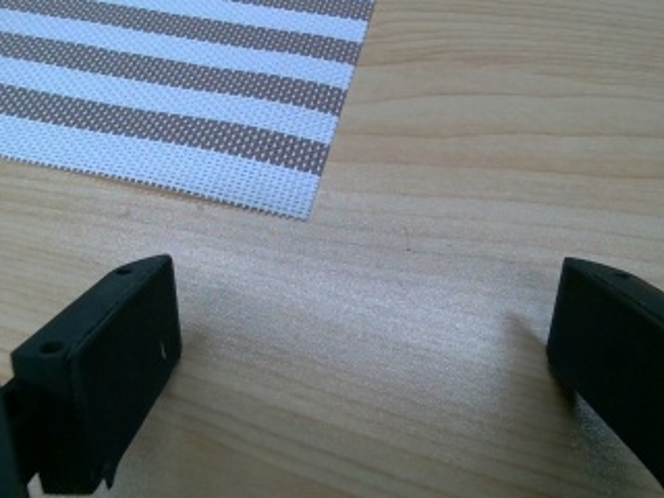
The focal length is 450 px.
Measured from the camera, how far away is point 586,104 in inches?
5.41

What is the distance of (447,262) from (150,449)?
7.8 cm

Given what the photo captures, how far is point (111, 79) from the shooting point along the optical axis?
0.457 ft

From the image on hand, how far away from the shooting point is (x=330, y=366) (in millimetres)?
98

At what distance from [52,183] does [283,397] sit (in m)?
0.086

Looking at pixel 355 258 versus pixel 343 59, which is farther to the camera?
pixel 343 59

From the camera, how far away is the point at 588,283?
77 millimetres

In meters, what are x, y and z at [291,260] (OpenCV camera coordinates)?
(-0.010, 0.003, 0.111)

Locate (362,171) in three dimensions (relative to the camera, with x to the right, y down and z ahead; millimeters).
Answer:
(8, -21, 124)

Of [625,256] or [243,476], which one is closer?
[243,476]

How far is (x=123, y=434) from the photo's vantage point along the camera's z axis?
0.067 m

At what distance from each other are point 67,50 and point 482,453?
168mm

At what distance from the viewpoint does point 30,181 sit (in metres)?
0.121

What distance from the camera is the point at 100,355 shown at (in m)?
0.060

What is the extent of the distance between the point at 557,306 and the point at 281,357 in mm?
57

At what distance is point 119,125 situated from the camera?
130mm

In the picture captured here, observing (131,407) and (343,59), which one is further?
(343,59)

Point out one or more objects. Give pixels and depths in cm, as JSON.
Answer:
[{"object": "counter", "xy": [507, 125], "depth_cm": 13.3}, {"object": "mat", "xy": [146, 94], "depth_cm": 13.7}]
